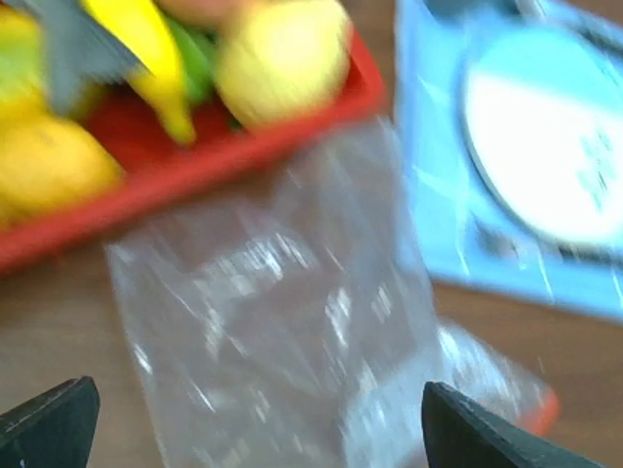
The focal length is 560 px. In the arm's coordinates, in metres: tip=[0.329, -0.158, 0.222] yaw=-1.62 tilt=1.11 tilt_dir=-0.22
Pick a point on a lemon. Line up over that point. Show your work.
Lemon: pixel (279, 46)
Going straight down, the gripper lands at: (157, 419)
Gap right in the picture ≈ 0.043 m
Gap up in the picture ≈ 0.201 m
Picture right, in the arm's axes = (cos(yaw), sin(yaw)) = (cos(-1.62), sin(-1.62)) = (-0.049, -0.999)
Picture up, in the arm's axes = (-sin(yaw), cos(yaw)) = (0.999, -0.049)
Move = gap right × picture right + gap up × picture up = 0.043 × (-0.049, -0.999) + 0.201 × (0.999, -0.049) = (0.199, -0.053) m
New position = tip + move = (0.329, -0.158) + (0.199, -0.053) = (0.528, -0.211) m
Length of the move = √(0.199² + (-0.053)²) = 0.206 m
Lined up to begin with (within 0.02 m)? 0.206 ≥ 0.02, so no
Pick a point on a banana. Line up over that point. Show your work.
Banana: pixel (143, 26)
Going straight down, the gripper lands at: (157, 419)
Gap right in the picture ≈ -0.030 m
Gap up in the picture ≈ 0.201 m
Picture right, in the arm's axes = (cos(yaw), sin(yaw)) = (cos(-1.62), sin(-1.62)) = (-0.049, -0.999)
Picture up, in the arm's axes = (-sin(yaw), cos(yaw)) = (0.999, -0.049)
Move = gap right × picture right + gap up × picture up = -0.030 × (-0.049, -0.999) + 0.201 × (0.999, -0.049) = (0.202, 0.020) m
New position = tip + move = (0.329, -0.158) + (0.202, 0.020) = (0.531, -0.138) m
Length of the move = √(0.202² + 0.020²) = 0.203 m
Lined up to begin with (within 0.02 m)? 0.203 ≥ 0.02, so no
